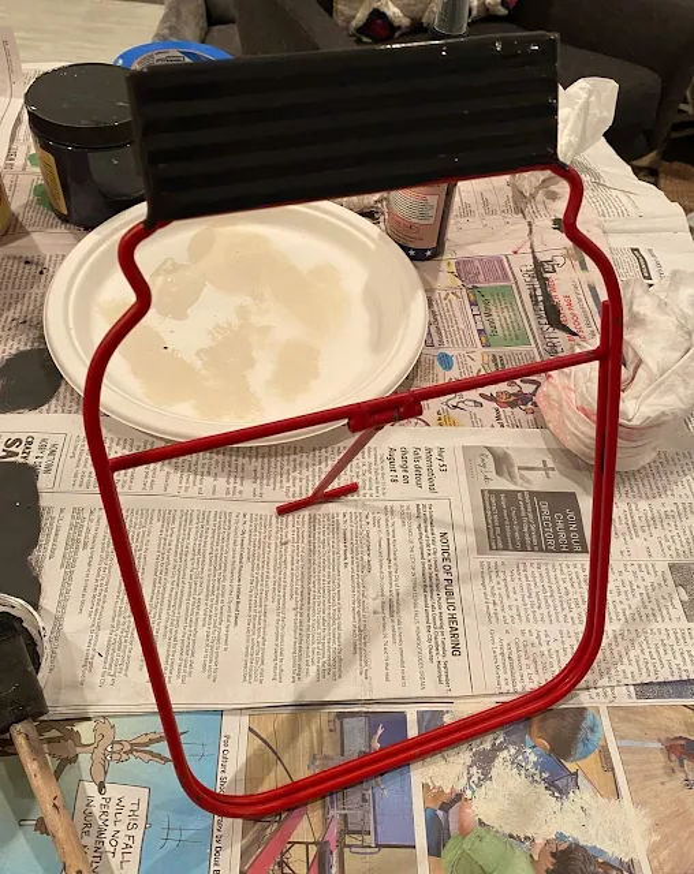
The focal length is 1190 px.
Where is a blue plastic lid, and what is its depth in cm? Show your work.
Location: (168, 53)
Edges: (116, 58), (230, 55)
Size in the image = sqrt((230 - 116)^2 + (58 - 55)^2) = 114 px
Real size: about 9.7 cm
Depth = focal length * real size / size in the image = 1190 * 9.7 / 114 = 101.3 cm
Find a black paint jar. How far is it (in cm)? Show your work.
Location: (85, 141)
Edges: (71, 64), (99, 223)
Size in the image = sqrt((99 - 71)^2 + (223 - 64)^2) = 161 px
Real size: about 12.3 cm
Depth = focal length * real size / size in the image = 1190 * 12.3 / 161 = 90.9 cm
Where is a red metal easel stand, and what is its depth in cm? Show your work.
Location: (368, 428)
Edges: (144, 657), (619, 373)
Size in the image = sqrt((619 - 144)^2 + (657 - 373)^2) = 553 px
Real size: about 31.7 cm
Depth = focal length * real size / size in the image = 1190 * 31.7 / 553 = 68.2 cm
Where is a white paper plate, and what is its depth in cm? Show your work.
Location: (241, 317)
Edges: (47, 333), (424, 306)
Size in the image = sqrt((424 - 47)^2 + (333 - 306)^2) = 378 px
Real size: about 28.2 cm
Depth = focal length * real size / size in the image = 1190 * 28.2 / 378 = 88.8 cm
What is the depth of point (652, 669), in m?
0.760
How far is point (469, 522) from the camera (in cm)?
82.1
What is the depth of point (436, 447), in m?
0.852
